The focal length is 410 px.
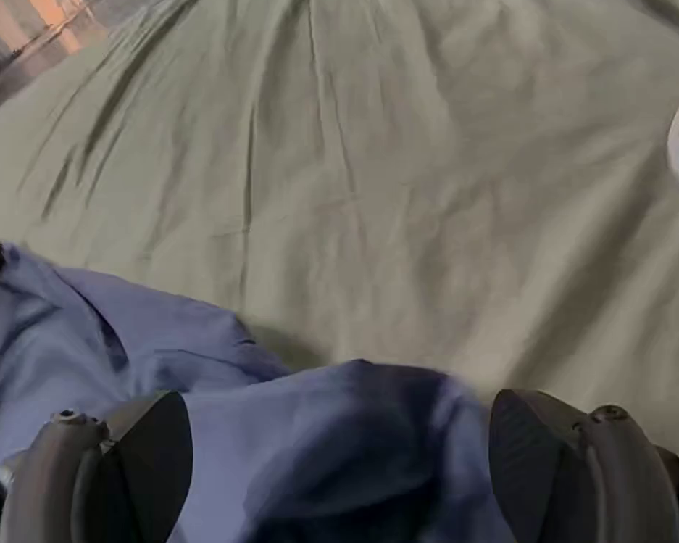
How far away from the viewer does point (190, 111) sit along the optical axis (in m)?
0.350

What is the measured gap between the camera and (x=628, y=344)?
14.8 cm

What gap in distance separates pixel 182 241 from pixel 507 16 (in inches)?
12.11

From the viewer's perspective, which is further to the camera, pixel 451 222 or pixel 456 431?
pixel 451 222

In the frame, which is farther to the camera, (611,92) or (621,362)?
(611,92)

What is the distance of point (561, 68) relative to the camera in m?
0.228

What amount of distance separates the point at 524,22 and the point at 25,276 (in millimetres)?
485

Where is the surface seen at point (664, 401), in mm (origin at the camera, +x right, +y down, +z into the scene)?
(132, 59, 131)

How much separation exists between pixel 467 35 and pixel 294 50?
160 millimetres

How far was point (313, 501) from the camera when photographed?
10.9 cm

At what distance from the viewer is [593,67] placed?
22.0cm

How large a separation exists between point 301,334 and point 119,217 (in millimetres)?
208

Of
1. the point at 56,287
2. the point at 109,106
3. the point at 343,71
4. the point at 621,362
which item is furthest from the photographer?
the point at 109,106

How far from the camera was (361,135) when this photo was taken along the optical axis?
0.258 meters

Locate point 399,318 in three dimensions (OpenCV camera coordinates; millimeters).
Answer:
(28, 23, 193)

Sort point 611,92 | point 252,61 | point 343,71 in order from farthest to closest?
1. point 252,61
2. point 343,71
3. point 611,92

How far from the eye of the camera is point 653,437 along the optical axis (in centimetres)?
12.7

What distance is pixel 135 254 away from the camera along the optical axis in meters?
0.281

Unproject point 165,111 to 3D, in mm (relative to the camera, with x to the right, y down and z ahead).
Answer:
(-177, -157, 368)

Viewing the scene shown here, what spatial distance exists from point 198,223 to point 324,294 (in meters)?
0.115

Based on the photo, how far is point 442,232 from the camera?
0.675 ft

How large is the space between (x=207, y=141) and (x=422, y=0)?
0.237 m
